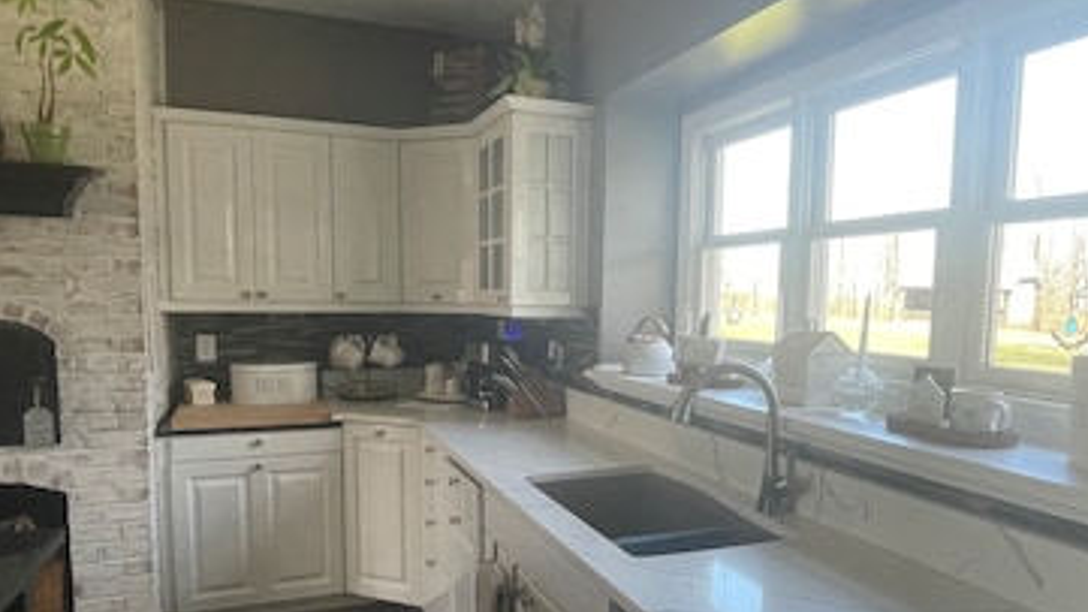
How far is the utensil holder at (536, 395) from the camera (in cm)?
325.8
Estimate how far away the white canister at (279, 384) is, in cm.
349.3
